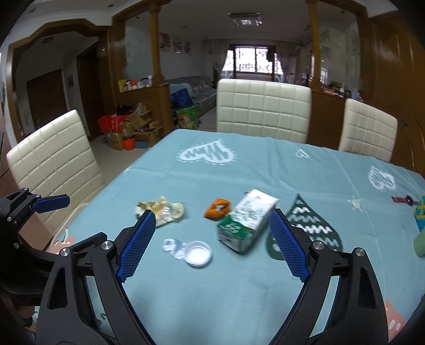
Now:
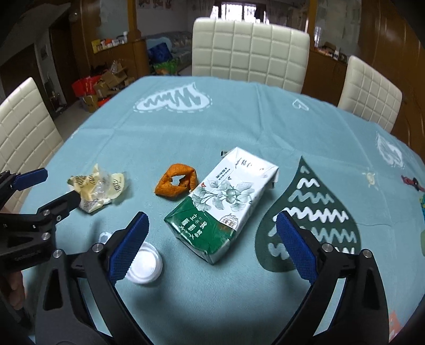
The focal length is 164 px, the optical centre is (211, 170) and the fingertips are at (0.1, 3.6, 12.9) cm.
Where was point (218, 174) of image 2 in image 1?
[243, 203]
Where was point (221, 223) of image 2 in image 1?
[246, 226]
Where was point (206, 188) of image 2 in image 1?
[237, 210]
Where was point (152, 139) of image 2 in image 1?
[197, 183]
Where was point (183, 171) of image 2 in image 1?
[223, 202]
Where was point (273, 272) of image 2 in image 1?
[276, 259]
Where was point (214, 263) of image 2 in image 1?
[241, 252]
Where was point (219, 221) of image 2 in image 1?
[245, 226]
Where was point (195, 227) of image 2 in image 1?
[232, 228]
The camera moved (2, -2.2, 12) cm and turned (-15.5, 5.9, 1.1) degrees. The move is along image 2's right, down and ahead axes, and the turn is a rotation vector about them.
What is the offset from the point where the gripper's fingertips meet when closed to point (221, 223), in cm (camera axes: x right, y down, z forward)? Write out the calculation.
Same point in image 1: (246, 226)
Lens distortion: too large to triangulate
Depth by eye ≈ 11.7 cm
Right of the camera = (x - centre x) × depth / focal length = (221 - 211) × 11.7 / 164 = 0.7 cm
Down from the camera = (y - centre y) × depth / focal length = (223 - 170) × 11.7 / 164 = 3.8 cm
From the fingertips = (right, down, depth) - fingertips = (0.7, 3.8, 11.7) - (0.1, 3.6, 12.9) = (0.6, 0.2, -1.2) cm
Would closing now pinch that exact spot? yes
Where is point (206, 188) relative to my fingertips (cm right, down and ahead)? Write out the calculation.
Same point in image 1: (237, 210)
Lens distortion: too large to triangulate
Depth by eye ≈ 13.6 cm
Right of the camera = (x - centre x) × depth / focal length = (206 - 211) × 13.6 / 164 = -0.4 cm
Down from the camera = (y - centre y) × depth / focal length = (188 - 170) × 13.6 / 164 = 1.5 cm
From the fingertips = (right, down, depth) - fingertips = (-0.4, 1.5, 13.6) - (0.1, 3.6, 12.9) = (-0.5, -2.1, 0.7) cm
Would closing now pinch that exact spot? no
